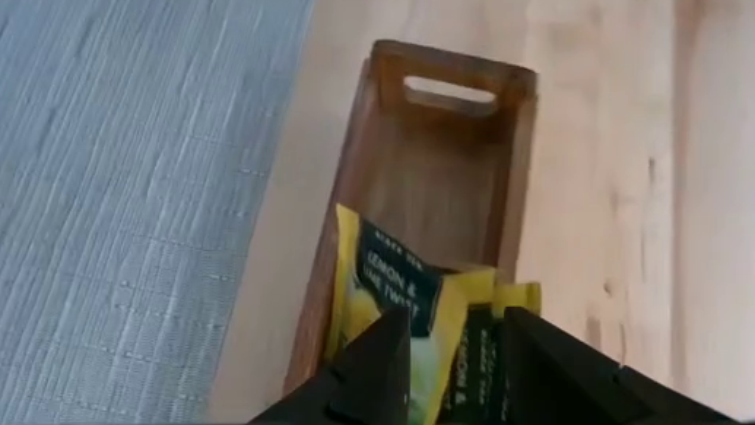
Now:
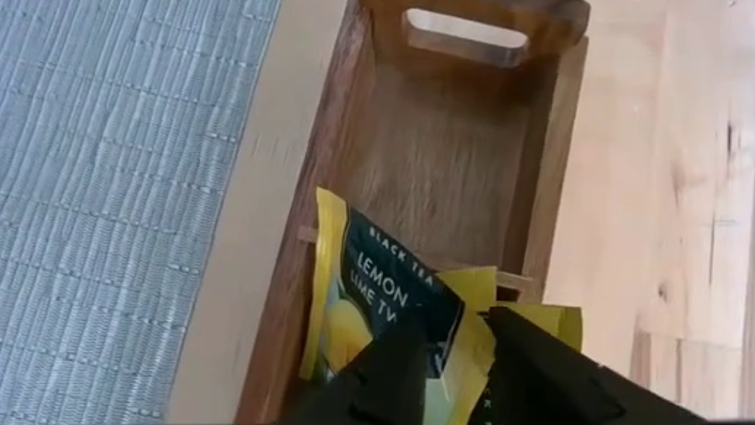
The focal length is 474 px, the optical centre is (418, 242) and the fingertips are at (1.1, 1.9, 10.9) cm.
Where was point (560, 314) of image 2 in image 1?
[526, 290]
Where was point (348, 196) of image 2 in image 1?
[361, 211]
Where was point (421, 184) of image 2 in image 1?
[417, 203]
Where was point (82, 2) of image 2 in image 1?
[136, 66]
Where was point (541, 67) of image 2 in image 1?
[504, 117]
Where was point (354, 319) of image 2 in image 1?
[367, 303]
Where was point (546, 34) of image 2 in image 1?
[508, 93]
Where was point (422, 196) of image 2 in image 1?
[418, 212]
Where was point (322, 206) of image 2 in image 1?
[340, 218]
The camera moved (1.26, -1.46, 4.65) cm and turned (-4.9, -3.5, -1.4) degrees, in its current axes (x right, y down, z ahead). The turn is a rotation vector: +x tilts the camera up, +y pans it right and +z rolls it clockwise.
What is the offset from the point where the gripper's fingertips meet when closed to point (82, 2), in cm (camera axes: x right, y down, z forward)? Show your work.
In image 1: (136, 66)
Lens distortion: small
With the camera's turn undone = (136, 66) rotated by (4.9, 3.5, 1.4) degrees = (169, 19)
Parallax in x = 169 - 82 = 87 px
Pixels from centre = 169 - 418 = -249 px
Depth = (focal length * move right - pixels from centre * move ahead) / parallax = (474 * 1.26 - (-249) * 4.65) / 87 = (597.24 - (-1157.85)) / 87 = 1755.09 / 87 = 20.2 cm
Right of the camera ≈ -14.6 cm
Down from the camera ≈ -10.4 cm
Offset = (right, down, depth) - fingertips = (-14.6, -10.4, 20.2) - (1.1, 1.9, 10.9) = (-15.7, -12.3, 9.3) cm
Would closing now pinch that exact spot? no
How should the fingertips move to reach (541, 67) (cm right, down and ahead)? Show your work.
In image 1: (504, 117)
Lens distortion: small
With the camera's turn undone = (504, 117) rotated by (4.9, 3.5, 1.4) degrees = (541, 73)
Parallax in y = 73 - 67 = 6 px, too small to triangulate
Estimated depth ≈ 16.1 cm
Right of the camera = (x - centre x) * depth / focal length = (541 - 418) * 16.1 / 474 = 4.2 cm
Down from the camera = (y - centre y) * depth / focal length = (67 - 242) * 16.1 / 474 = -5.9 cm
Offset = (right, down, depth) - fingertips = (4.2, -5.9, 16.1) - (1.1, 1.9, 10.9) = (3.1, -7.8, 5.2) cm
Would closing now pinch that exact spot? no
